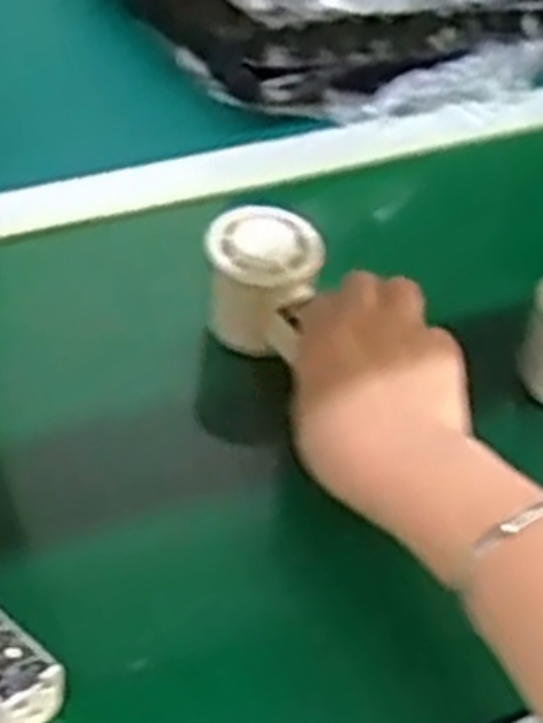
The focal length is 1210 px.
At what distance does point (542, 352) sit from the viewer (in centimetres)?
62.6

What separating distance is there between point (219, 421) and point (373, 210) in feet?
1.04

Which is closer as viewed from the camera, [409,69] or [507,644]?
[507,644]

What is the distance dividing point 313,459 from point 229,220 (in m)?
0.16

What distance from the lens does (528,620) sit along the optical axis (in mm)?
413

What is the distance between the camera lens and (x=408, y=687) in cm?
47.7

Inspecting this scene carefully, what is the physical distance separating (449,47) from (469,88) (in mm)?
34

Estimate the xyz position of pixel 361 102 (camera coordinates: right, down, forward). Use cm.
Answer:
(6.3, -18.0, 86.3)

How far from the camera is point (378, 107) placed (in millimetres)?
864

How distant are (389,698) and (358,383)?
13.2 cm

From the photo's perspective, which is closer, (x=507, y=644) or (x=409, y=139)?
(x=507, y=644)

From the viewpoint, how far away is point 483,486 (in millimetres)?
466

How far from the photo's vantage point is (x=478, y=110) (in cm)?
86.8

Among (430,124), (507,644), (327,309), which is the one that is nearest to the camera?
(507,644)

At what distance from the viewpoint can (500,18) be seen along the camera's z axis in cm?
89.4

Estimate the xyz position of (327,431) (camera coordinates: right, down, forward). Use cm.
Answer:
(2.4, 3.1, 52.0)

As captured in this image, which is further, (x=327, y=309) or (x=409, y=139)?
(x=409, y=139)

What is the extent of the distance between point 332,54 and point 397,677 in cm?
50.4

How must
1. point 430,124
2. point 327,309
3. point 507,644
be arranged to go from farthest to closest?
point 430,124 > point 327,309 > point 507,644

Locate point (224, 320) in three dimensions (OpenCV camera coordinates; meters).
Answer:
(-0.025, -0.021, 0.649)

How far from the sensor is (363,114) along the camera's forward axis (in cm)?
85.7

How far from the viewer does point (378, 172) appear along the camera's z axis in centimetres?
93.6

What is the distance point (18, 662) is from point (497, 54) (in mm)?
614
